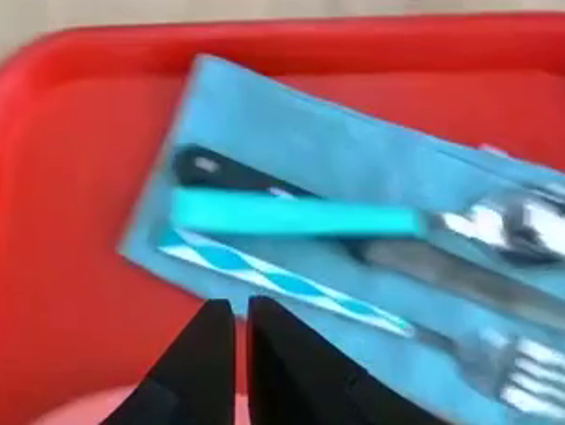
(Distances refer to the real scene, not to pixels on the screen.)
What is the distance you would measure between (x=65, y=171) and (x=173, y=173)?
0.064 meters

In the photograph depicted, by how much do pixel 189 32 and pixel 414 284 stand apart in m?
0.167

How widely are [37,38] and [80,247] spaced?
11.9 centimetres

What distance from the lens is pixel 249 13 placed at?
33.3cm

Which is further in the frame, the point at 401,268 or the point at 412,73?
the point at 412,73

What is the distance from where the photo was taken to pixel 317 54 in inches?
12.33

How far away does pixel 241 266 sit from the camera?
289 millimetres

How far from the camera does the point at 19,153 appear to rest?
1.045ft

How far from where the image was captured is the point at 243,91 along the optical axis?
1.007 feet

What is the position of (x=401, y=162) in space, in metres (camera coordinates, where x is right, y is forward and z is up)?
(0.054, 0.297, 0.024)

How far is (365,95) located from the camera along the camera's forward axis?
314 mm

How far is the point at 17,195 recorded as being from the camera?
1.028 ft

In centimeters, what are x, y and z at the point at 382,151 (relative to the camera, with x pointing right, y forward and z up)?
(4.6, 29.9, 2.9)

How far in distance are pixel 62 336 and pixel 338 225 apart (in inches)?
5.86

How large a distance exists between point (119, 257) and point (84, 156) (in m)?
0.060

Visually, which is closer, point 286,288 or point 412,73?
point 286,288

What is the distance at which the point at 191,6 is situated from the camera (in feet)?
1.102

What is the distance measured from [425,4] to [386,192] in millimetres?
106

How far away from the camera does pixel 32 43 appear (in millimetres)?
314

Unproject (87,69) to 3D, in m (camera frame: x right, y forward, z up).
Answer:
(-0.108, 0.323, 0.080)
